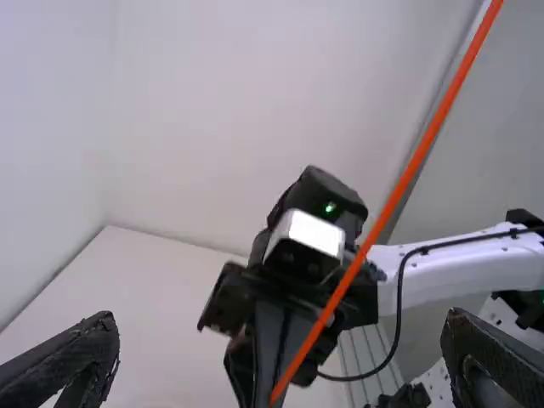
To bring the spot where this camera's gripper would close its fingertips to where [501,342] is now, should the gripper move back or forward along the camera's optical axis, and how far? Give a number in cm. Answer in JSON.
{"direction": "back", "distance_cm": 2.3}

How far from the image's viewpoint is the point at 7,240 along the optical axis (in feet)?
1.880

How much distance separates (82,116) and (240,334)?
27.06 inches

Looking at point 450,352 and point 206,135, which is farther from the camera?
point 206,135

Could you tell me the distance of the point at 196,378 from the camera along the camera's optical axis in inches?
24.43

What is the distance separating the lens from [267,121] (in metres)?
0.849

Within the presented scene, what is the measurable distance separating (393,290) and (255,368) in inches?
7.61

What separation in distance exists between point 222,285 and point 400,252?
0.217 meters

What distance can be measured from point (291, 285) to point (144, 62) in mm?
757

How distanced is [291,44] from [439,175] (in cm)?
50.8

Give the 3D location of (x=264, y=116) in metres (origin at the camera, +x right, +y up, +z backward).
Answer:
(-0.037, 0.230, -0.845)

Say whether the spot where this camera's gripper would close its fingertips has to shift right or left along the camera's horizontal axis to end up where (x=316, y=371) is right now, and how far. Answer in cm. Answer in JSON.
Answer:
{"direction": "right", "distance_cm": 2.8}

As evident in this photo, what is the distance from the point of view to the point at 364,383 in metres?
0.680

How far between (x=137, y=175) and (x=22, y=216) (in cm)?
34.0

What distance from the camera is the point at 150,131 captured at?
0.862 meters

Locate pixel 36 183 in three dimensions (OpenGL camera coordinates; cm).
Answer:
(-45.5, 4.5, -61.4)

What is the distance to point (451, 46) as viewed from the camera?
0.769 meters

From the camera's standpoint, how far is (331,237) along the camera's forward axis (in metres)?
0.208

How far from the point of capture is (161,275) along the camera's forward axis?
0.845 metres

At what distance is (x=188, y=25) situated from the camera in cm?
75.6

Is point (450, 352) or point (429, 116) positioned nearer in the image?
point (450, 352)

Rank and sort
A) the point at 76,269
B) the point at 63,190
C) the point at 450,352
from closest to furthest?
the point at 450,352, the point at 63,190, the point at 76,269

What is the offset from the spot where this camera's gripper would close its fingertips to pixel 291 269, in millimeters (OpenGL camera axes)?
(7, -8, -130)

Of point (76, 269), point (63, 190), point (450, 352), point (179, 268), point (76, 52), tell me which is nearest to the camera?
point (450, 352)

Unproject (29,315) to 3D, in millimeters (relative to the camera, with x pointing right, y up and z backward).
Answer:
(-488, -212, -641)

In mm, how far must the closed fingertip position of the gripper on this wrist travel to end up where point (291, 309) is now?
137

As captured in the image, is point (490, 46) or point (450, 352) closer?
point (450, 352)
